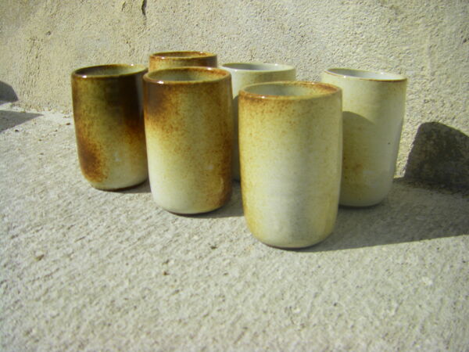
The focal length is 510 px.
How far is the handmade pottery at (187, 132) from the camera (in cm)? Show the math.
Opposite edges: (186, 66), (191, 214)
Physical span ≈ 13.2 cm
Span in pixels = √((191 - 186)² + (214 - 66)²) = 148 px
Depth = focal length × physical span / span in pixels = 510 × 13.2 / 148 = 45.5 cm
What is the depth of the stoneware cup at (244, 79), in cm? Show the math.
Opposite edges: (223, 63), (237, 180)
Physical span ≈ 12.2 cm
Span in pixels = √((237 - 223)² + (180 - 63)²) = 118 px
Depth = focal length × physical span / span in pixels = 510 × 12.2 / 118 = 52.7 cm
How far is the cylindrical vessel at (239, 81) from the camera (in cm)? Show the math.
Opposite edges: (223, 63), (237, 180)
Physical span ≈ 12.2 cm
Span in pixels = √((237 - 223)² + (180 - 63)²) = 118 px
Depth = focal length × physical span / span in pixels = 510 × 12.2 / 118 = 52.7 cm
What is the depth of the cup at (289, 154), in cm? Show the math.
Opposite edges: (289, 81), (289, 249)
Physical span ≈ 13.0 cm
Span in pixels = 249 - 81 = 168 px
Depth = focal length × physical span / span in pixels = 510 × 13.0 / 168 = 39.5 cm
